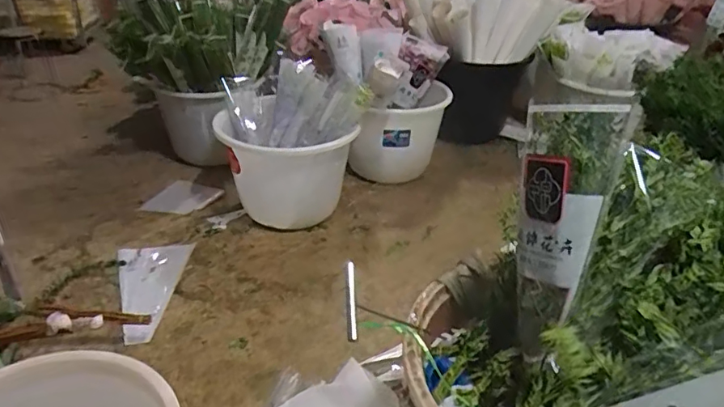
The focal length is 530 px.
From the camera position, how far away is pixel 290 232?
258.5 centimetres

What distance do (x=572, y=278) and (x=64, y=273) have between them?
6.900ft

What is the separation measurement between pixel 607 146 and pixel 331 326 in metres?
1.267

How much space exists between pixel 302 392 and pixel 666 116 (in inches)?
66.60

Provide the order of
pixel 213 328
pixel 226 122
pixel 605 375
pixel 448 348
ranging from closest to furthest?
1. pixel 605 375
2. pixel 448 348
3. pixel 213 328
4. pixel 226 122

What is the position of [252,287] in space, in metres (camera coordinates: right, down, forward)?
(-0.460, 0.354, 2.247)

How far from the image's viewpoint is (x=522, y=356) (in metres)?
1.164

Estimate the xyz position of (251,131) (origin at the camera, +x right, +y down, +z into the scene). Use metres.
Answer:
(-0.569, -0.370, 2.740)

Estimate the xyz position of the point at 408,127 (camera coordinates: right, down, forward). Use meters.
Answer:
(0.247, -0.401, 2.816)

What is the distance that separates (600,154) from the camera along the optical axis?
105.7 cm

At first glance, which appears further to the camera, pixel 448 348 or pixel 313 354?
pixel 313 354

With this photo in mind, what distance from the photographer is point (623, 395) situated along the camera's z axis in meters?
0.911

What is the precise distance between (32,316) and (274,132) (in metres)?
1.550

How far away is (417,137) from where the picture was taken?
2873 millimetres

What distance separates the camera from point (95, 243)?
8.016 ft

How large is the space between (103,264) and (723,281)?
2.231 meters

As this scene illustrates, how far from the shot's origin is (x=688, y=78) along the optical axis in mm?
1976

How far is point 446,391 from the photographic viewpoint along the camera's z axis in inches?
48.60

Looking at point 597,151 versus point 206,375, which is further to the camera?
point 206,375

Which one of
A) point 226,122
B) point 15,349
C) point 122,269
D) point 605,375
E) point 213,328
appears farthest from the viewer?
point 226,122

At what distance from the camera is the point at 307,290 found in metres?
2.164

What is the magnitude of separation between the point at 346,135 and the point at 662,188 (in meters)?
1.475

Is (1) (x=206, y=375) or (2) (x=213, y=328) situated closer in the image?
(1) (x=206, y=375)
